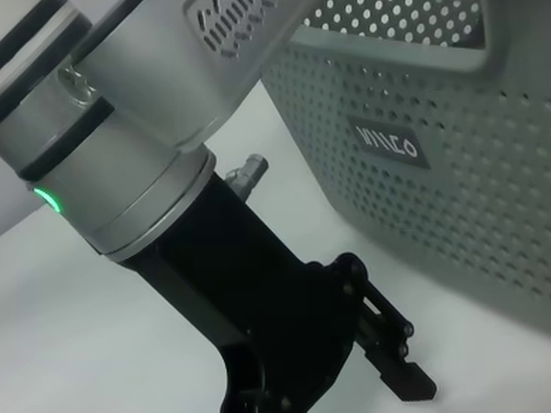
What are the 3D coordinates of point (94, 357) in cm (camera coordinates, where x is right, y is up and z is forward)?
(-12.3, -10.2, 57.2)

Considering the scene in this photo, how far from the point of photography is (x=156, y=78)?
0.823ft

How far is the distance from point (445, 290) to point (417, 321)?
0.024 metres

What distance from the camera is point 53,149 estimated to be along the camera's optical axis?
0.884 feet

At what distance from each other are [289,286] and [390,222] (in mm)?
155

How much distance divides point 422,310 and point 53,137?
0.833ft

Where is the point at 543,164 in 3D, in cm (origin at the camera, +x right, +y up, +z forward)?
(9.5, 1.5, 31.4)

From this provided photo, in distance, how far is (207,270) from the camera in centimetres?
30.2

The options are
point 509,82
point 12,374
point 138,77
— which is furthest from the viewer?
point 12,374

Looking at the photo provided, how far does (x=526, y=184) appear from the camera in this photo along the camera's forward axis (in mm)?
331

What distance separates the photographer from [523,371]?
0.396 metres

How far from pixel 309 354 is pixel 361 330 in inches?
2.17

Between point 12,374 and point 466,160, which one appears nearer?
point 466,160

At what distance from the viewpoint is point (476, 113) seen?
326 mm

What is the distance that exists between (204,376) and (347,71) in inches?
8.22

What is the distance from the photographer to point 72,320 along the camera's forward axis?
623 mm

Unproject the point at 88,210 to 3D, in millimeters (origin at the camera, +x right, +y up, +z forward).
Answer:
(-62, -1, 283)

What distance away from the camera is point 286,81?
46.6 centimetres

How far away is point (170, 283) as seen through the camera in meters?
0.301

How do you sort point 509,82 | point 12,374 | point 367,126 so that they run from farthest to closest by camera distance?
point 12,374, point 367,126, point 509,82

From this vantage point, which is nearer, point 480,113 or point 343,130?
point 480,113

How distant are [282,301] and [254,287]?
0.046 ft

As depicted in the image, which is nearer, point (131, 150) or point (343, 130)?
point (131, 150)
